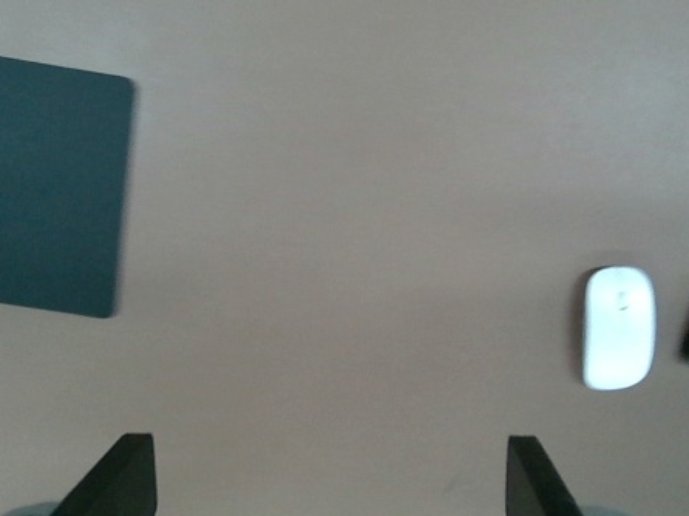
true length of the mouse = 11.0 centimetres
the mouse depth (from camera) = 50.9 centimetres
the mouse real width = 6.2 centimetres
